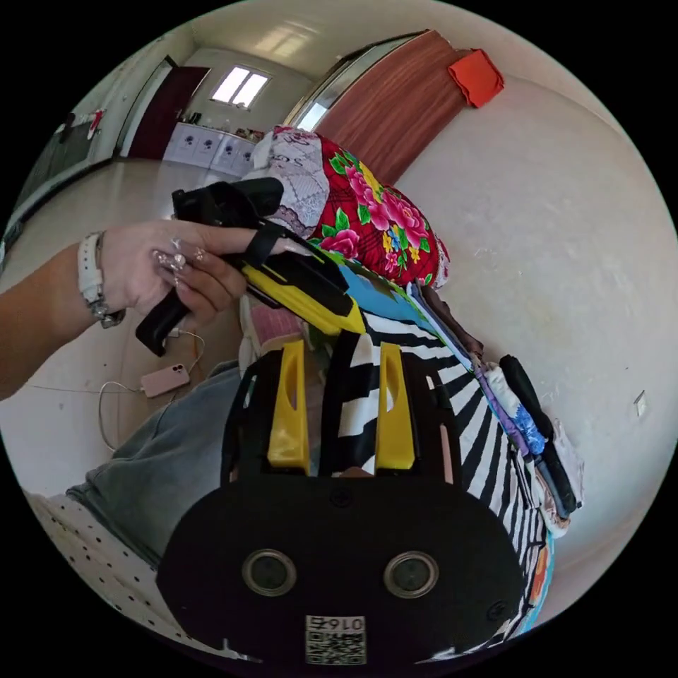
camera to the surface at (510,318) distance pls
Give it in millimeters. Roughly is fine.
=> Approx. 969 mm
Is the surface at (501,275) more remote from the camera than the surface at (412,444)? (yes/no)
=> Yes
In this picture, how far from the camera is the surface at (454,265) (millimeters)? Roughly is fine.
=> Approx. 1206 mm
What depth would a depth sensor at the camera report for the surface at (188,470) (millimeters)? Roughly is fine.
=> Approx. 200 mm
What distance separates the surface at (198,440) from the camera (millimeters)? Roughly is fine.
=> Approx. 243 mm
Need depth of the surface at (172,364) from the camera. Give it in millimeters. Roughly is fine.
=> Approx. 816 mm
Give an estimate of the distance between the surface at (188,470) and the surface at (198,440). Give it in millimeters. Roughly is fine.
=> Approx. 53 mm
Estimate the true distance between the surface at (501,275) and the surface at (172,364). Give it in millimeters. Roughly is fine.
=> Approx. 1994 mm
